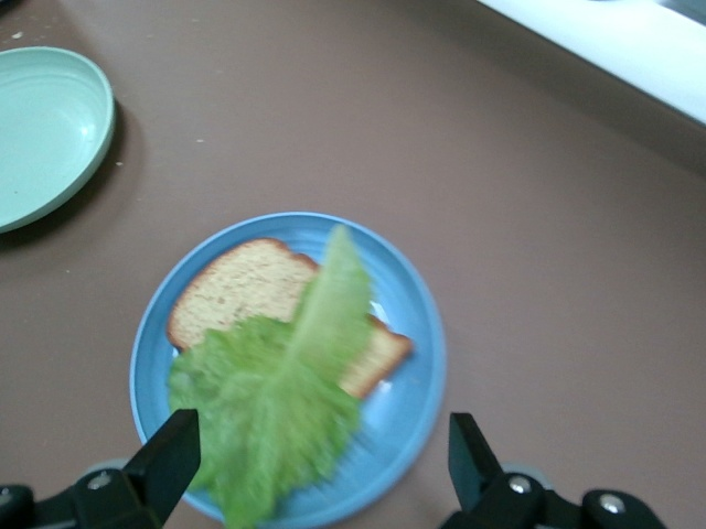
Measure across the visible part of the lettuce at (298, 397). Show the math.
Actual span ≈ 10.2 cm
Endpoints: (237, 321), (344, 454)
Span in the image = sqrt((344 - 237)^2 + (454 - 321)^2) = 171 px
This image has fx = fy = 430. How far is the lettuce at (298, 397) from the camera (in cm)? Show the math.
Depth = focal length * actual span / span in the image = 430 * 10.2 / 171 = 25.6 cm
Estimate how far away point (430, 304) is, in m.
0.273
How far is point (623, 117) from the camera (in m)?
0.360
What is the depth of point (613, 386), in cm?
27.3
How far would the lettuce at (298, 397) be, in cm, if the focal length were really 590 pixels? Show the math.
Depth = focal length * actual span / span in the image = 590 * 10.2 / 171 = 35.2 cm
